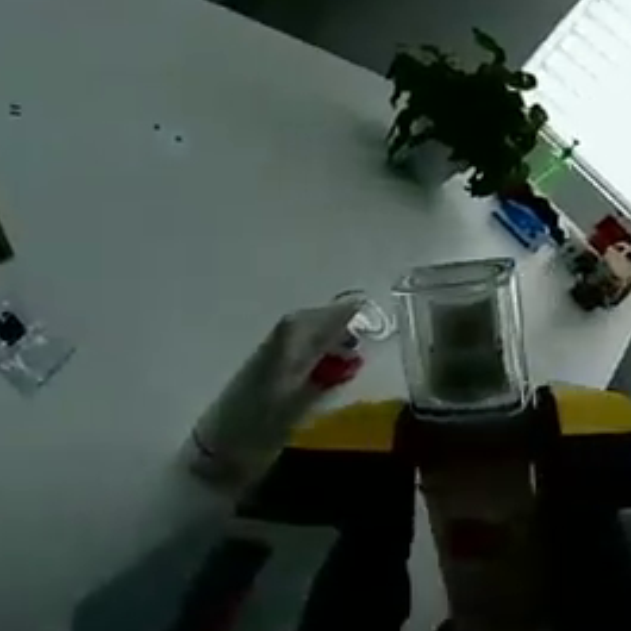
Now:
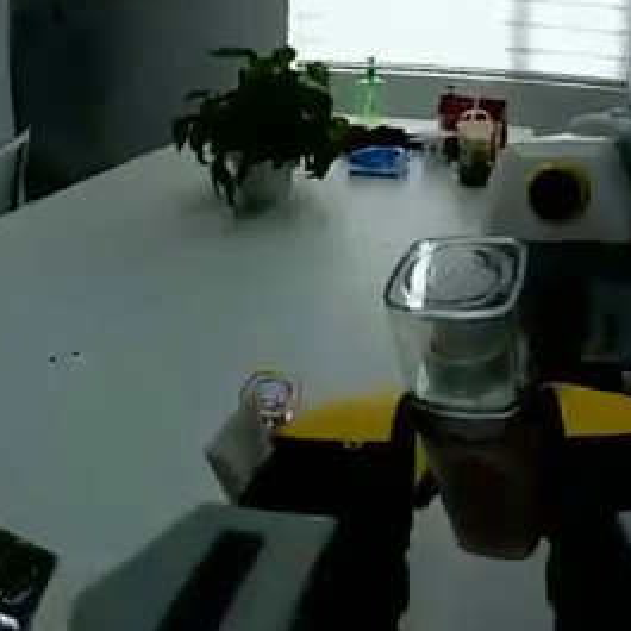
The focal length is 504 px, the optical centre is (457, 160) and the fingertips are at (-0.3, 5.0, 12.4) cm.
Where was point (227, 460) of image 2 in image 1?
[292, 335]
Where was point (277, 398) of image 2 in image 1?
[367, 325]
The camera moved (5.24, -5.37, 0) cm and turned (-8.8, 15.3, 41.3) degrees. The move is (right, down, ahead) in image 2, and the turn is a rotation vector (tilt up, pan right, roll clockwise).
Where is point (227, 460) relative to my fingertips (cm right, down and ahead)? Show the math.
Match in image 1: (292, 335)
Lens distortion: too large to triangulate
Depth by eye ≈ 22.2 cm
Right of the camera ≈ -12.8 cm
Down from the camera ≈ 16.7 cm
From the fingertips = (right, down, depth) − fingertips = (-12.8, 16.7, 22.2) − (-0.3, 5.0, 12.4) = (-12.5, 11.7, 9.8) cm
Is that point where the fingertips would close? no
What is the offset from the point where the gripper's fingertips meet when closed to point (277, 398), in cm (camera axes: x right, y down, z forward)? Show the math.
Match in image 1: (367, 325)
Lens distortion: too large to triangulate
Depth by eye ≈ 28.6 cm
Right of the camera ≈ -11.7 cm
Down from the camera ≈ 15.5 cm
From the fingertips = (right, down, depth) − fingertips = (-11.7, 15.5, 28.6) − (-0.3, 5.0, 12.4) = (-11.4, 10.5, 16.2) cm
Is that point where the fingertips would close? no
